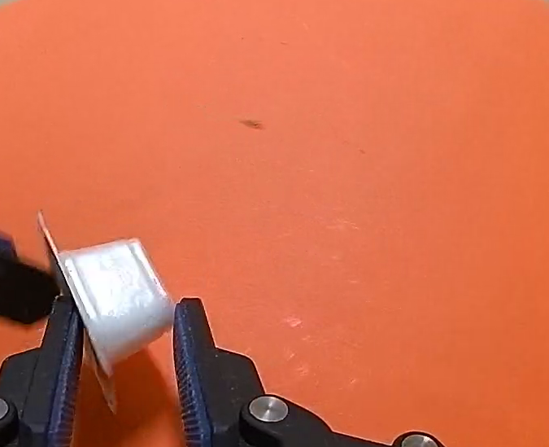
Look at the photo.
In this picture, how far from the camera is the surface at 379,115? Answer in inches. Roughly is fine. Roughly 8 inches.
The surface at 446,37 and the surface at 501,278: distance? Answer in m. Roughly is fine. Roughly 0.14 meters.
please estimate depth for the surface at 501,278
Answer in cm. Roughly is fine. Roughly 14 centimeters.
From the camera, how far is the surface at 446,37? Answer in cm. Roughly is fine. Roughly 23 centimeters.
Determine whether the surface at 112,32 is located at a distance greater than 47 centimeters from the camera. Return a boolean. False
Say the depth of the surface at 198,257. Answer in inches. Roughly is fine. Roughly 6 inches.
